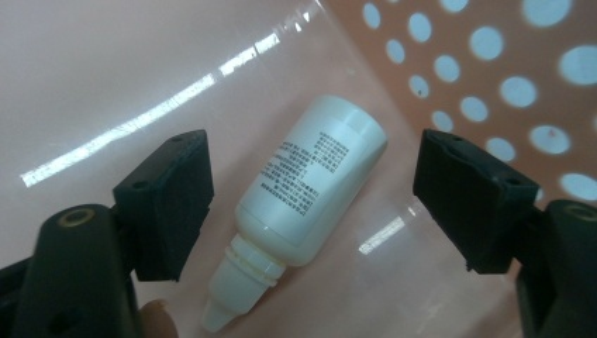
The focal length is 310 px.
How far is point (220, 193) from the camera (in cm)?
12.0
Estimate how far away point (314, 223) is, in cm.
9.4
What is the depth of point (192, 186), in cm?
8.6
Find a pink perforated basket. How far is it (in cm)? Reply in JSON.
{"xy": [493, 69], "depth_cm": 8.2}
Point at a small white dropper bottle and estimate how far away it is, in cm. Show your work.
Pixel: (310, 183)
Endpoints: (245, 192), (321, 245)
Size in the image = √((321 − 245)² + (245 − 192)²) = 93 px
True size ≈ 3.0 cm
Distance = focal length × true size ÷ size in the image = 310 × 3.0 ÷ 93 = 10.0 cm
